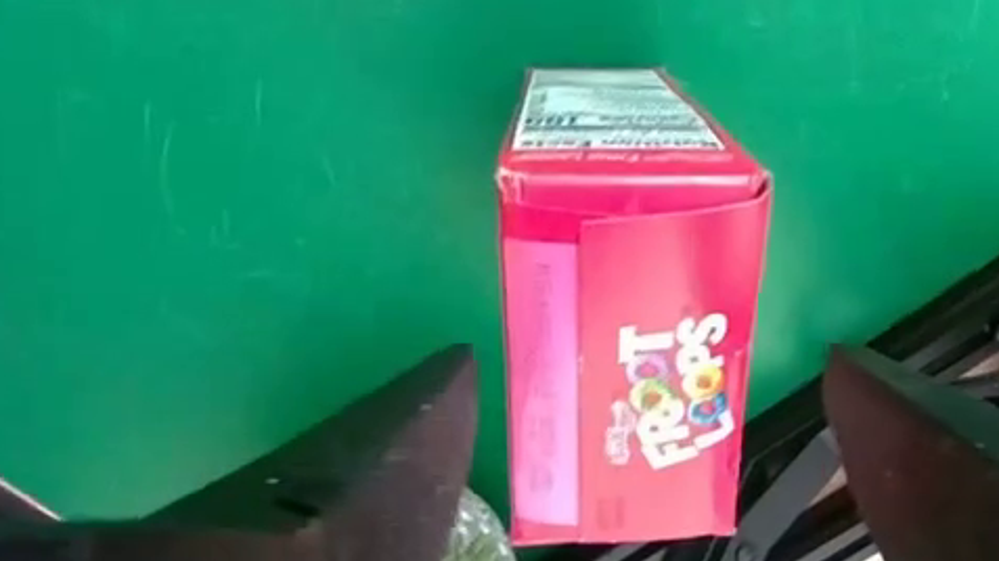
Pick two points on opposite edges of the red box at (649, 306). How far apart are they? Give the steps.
Actual span: about 4.0 cm
Endpoints: (505, 306), (755, 306)
Span in the image = 755 - 505 = 250 px
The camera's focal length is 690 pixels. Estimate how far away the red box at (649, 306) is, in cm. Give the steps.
Distance from the camera = focal length * actual span / span in the image = 690 * 4.0 / 250 = 11.0 cm
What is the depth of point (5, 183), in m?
0.223
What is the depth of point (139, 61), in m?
0.209
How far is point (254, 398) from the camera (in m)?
0.256
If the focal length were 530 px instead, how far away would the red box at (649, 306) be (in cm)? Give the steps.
Distance from the camera = focal length * actual span / span in the image = 530 * 4.0 / 250 = 8.5 cm
